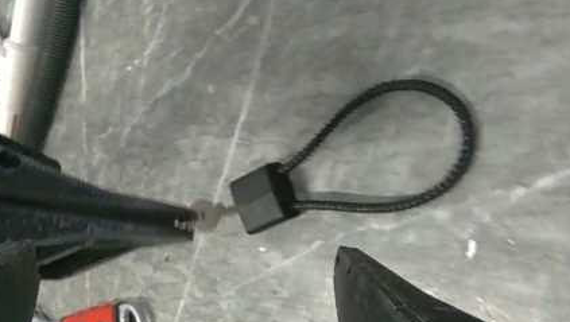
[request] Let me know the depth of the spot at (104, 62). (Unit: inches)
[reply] 18.1 inches.
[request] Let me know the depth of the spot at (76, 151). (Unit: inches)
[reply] 19.7 inches.
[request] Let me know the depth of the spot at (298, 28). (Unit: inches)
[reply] 12.9 inches.
